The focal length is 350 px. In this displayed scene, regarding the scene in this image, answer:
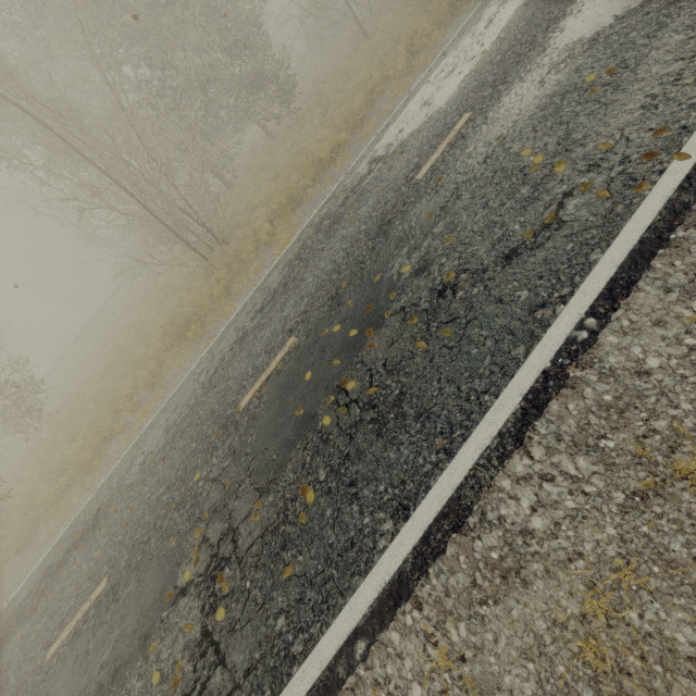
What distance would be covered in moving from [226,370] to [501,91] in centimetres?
698

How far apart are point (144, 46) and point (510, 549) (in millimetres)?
20479

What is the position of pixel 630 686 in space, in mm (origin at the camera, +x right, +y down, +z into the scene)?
(1558, 1870, 1921)

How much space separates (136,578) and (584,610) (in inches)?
227

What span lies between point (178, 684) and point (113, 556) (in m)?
3.19

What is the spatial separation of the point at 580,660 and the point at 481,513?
0.96 meters

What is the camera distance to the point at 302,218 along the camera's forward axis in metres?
9.65

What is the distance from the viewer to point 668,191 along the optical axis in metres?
3.12

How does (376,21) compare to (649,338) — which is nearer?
(649,338)

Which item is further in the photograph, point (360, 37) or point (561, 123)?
point (360, 37)

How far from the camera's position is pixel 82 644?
16.9ft

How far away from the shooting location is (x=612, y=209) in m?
3.37

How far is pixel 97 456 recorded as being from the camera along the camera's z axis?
407 inches

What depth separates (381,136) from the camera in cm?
873

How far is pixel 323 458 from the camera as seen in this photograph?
4.03 metres

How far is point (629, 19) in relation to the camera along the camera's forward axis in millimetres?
4648

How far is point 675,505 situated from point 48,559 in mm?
11548

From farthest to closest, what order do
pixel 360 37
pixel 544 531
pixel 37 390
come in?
1. pixel 360 37
2. pixel 37 390
3. pixel 544 531

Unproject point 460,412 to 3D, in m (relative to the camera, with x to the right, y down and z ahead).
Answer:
(1.06, 0.61, 3.27)

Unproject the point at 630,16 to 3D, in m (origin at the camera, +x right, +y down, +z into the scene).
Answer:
(3.78, -4.43, 4.66)

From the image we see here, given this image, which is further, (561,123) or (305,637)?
(561,123)

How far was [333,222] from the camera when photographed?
7609mm

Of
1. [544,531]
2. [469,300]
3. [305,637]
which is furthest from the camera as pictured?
[469,300]
